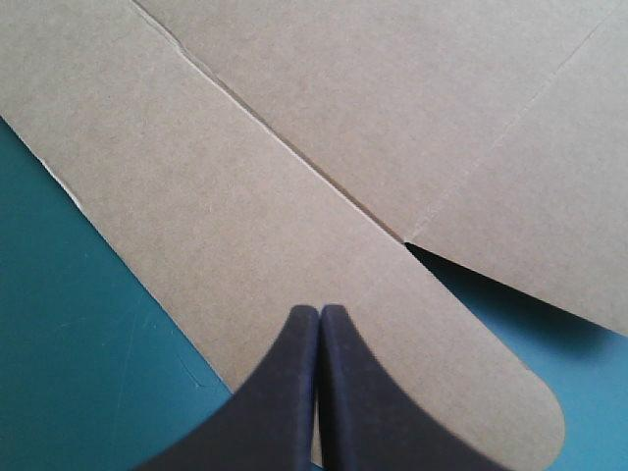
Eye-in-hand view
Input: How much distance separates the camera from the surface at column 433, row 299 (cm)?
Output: Roughly 22.2 centimeters
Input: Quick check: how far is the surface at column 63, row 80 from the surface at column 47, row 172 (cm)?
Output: Roughly 5.8 centimeters
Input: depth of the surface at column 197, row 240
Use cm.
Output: Roughly 24.2 centimeters
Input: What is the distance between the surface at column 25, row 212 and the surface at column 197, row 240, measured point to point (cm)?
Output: Roughly 9.7 centimeters
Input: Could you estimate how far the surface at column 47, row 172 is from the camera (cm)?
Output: Roughly 26.8 centimeters
